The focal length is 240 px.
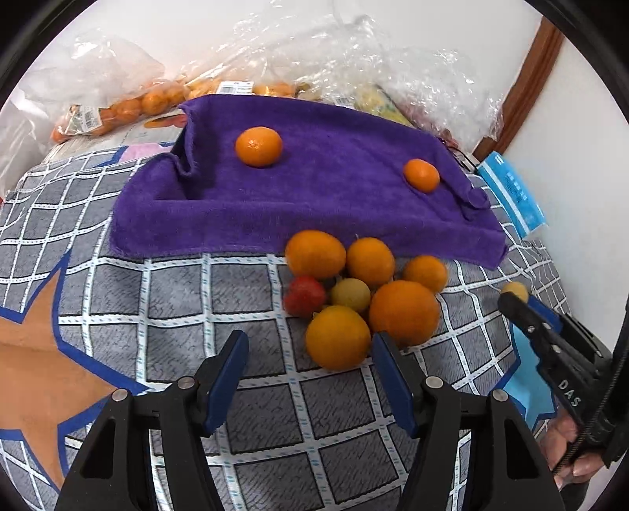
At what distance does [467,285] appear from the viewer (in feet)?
0.635

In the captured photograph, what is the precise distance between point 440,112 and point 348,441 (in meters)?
0.432

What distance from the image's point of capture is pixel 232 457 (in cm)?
8.6

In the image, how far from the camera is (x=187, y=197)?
151mm

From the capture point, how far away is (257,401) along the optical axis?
0.108 meters

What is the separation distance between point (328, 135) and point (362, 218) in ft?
0.576

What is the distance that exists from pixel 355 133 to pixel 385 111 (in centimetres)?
8.7

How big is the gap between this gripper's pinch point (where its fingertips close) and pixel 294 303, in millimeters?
20

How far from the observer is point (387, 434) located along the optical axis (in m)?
0.110

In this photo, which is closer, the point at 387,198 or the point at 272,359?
the point at 272,359

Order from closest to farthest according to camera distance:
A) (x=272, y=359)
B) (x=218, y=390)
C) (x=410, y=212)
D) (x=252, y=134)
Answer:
(x=218, y=390), (x=272, y=359), (x=252, y=134), (x=410, y=212)

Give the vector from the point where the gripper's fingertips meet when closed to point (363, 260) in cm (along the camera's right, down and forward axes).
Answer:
(3.3, -4.3, 1.8)

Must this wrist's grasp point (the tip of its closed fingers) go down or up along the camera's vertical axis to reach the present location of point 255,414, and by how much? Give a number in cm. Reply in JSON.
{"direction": "down", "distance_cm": 3.5}

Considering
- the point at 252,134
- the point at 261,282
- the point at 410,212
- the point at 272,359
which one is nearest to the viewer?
the point at 272,359

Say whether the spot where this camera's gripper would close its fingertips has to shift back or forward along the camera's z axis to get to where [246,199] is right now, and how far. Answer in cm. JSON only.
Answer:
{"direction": "forward", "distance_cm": 4.6}

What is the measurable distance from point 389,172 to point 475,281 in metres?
0.152

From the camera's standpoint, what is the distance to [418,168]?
225mm

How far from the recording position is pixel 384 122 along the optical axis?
0.276 meters

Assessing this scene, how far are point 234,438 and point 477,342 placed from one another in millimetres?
190

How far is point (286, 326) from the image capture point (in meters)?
0.136

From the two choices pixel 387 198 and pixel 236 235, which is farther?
pixel 387 198

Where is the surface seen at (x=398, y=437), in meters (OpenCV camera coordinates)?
(0.051, 0.095, 0.109)

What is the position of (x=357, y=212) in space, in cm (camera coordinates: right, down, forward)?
(3.0, -3.9, 15.0)

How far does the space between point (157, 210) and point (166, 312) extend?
59 mm

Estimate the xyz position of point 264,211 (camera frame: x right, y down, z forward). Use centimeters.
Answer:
(-2.6, -3.5, 13.3)

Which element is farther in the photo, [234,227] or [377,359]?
[234,227]

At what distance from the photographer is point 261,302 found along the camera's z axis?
13.9 centimetres
